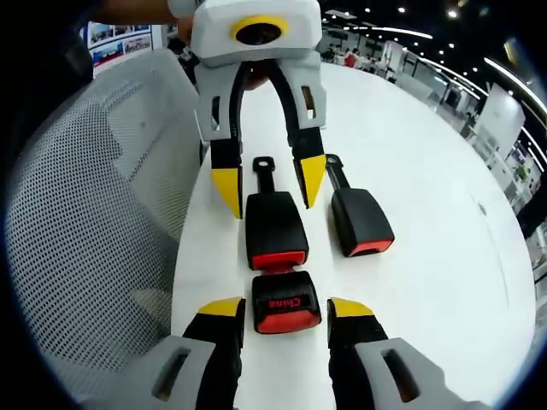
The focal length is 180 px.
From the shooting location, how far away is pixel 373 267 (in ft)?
0.555

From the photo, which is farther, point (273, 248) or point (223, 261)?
point (223, 261)

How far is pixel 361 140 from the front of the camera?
12.29 inches

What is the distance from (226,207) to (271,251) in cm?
8.9

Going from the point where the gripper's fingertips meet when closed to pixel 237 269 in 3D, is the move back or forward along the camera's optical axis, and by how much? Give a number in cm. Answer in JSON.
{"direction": "forward", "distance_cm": 3.8}

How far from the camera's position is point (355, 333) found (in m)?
0.067

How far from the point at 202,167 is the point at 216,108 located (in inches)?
5.37

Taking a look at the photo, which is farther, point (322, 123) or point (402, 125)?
point (402, 125)

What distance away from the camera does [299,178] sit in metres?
0.161

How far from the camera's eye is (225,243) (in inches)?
7.00

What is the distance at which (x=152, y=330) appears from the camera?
0.123m

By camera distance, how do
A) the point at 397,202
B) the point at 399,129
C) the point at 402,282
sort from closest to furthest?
1. the point at 402,282
2. the point at 397,202
3. the point at 399,129

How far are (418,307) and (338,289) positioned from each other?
109mm

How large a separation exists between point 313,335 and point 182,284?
13.1 centimetres

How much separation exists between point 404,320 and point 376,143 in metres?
0.318

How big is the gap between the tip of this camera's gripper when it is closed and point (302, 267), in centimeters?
4.7

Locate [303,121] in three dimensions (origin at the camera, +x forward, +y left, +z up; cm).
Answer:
(13.4, -2.0, 7.3)

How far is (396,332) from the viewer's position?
0.126 m

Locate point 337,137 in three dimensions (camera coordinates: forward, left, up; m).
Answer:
(0.309, -0.109, 0.139)

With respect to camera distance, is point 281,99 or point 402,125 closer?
point 281,99

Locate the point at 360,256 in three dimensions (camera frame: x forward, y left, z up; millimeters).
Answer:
(176, -87, -49)

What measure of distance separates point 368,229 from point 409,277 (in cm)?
8.9

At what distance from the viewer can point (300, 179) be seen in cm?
16.0

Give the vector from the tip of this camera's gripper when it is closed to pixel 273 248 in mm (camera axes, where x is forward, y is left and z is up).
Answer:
(19, 9, 32)

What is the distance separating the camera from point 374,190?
23.5cm

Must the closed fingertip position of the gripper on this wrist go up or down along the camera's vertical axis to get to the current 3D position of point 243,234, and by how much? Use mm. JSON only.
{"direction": "up", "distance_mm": 37}

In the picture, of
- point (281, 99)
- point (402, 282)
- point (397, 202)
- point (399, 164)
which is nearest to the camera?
point (281, 99)
